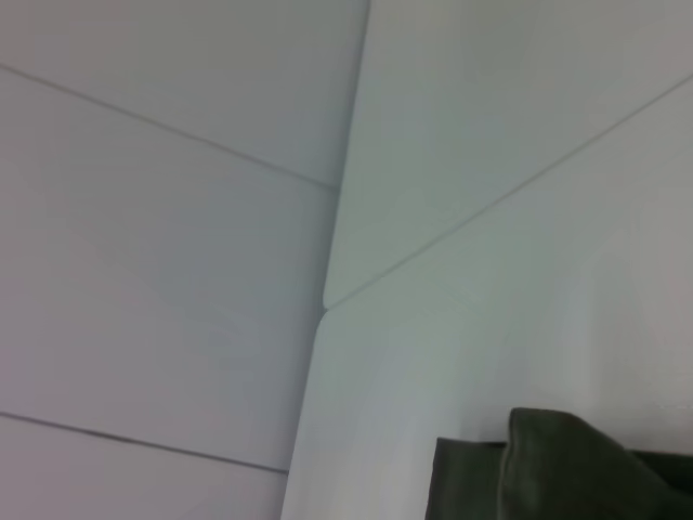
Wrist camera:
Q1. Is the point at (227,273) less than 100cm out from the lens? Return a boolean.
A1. true

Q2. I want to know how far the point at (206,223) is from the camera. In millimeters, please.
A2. 845mm

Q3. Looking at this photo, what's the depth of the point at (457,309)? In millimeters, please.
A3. 518mm

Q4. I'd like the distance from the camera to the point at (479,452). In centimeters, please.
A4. 37.5cm

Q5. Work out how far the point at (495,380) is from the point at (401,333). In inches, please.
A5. 6.5in

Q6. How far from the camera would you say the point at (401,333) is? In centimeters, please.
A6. 59.9cm

